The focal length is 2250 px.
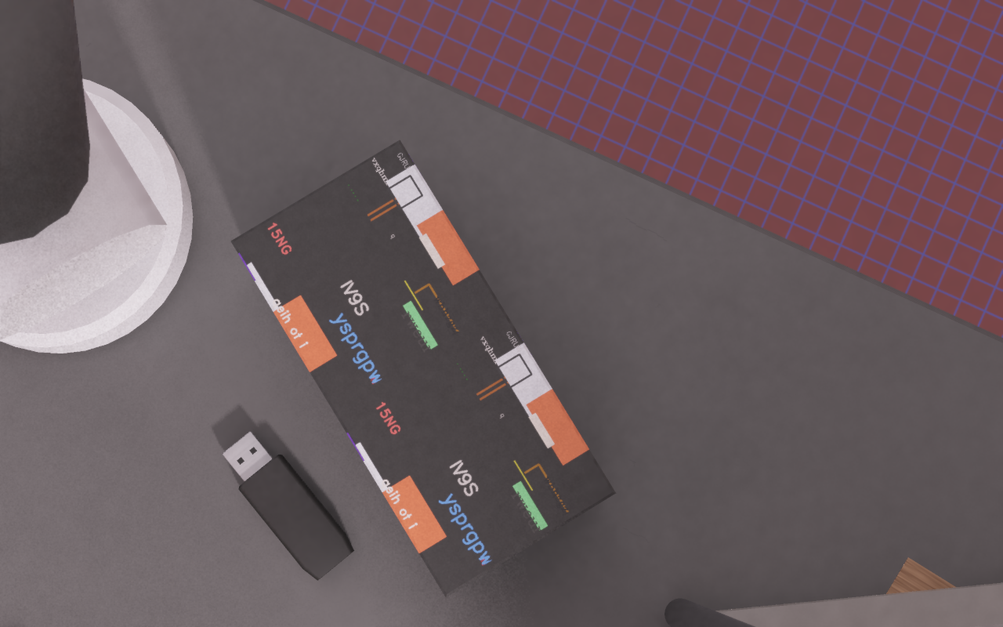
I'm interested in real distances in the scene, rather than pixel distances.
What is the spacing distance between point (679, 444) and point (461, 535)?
11.2 centimetres

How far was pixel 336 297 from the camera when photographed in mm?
671

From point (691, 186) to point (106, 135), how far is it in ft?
3.188

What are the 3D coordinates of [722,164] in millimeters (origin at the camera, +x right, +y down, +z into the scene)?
(156, -106, 1592)

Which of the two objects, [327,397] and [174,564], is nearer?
[327,397]

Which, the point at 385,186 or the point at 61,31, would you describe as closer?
the point at 61,31

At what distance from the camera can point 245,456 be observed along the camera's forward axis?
0.738m

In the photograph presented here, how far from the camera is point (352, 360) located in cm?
66.9

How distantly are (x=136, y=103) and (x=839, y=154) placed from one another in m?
0.914

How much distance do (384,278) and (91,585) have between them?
0.158m

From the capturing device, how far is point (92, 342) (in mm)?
727

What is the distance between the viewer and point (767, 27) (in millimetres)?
1601

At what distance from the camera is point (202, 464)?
0.745 metres

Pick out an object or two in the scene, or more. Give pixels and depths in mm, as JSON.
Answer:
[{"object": "box", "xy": [423, 367], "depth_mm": 669}]

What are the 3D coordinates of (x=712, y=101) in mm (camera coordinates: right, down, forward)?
(150, -150, 1595)

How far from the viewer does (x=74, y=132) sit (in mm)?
567

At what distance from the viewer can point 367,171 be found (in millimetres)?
674

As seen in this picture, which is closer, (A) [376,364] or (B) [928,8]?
(A) [376,364]
